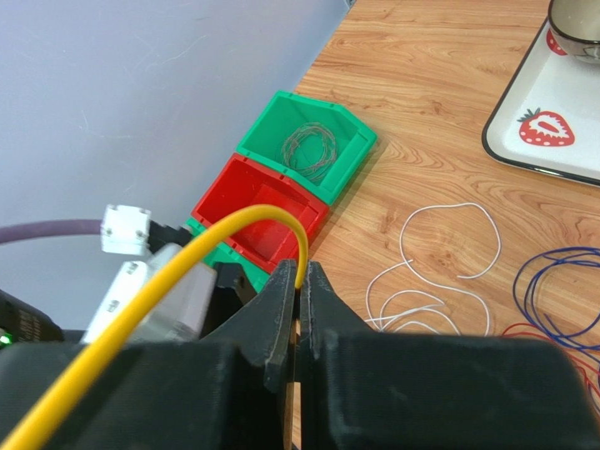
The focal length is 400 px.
Of pixel x=452, y=401 and pixel x=464, y=115, the more distant from the viewpoint is pixel x=464, y=115.
Pixel x=62, y=29 is farther from the camera than pixel x=551, y=282 by 5.5 inches.
The z-distance from the camera to pixel x=73, y=216 is 25.2 inches.
